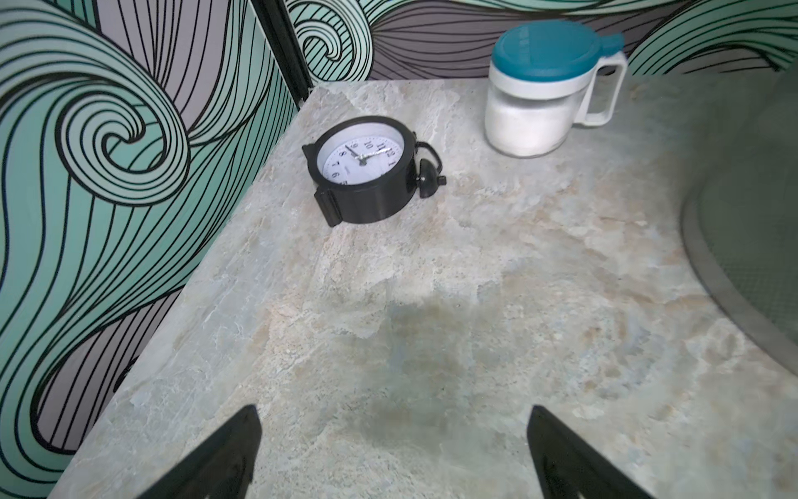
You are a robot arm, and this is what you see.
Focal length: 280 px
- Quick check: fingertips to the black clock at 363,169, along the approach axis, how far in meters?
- ~0.211m
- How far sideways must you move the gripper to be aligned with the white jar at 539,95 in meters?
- right by 0.124m
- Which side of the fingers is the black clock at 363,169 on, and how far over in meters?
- left by 0.026m
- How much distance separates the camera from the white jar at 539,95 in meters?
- ~0.231m
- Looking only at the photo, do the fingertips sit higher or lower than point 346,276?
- lower
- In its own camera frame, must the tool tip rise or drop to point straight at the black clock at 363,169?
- up
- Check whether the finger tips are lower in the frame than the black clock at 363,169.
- yes
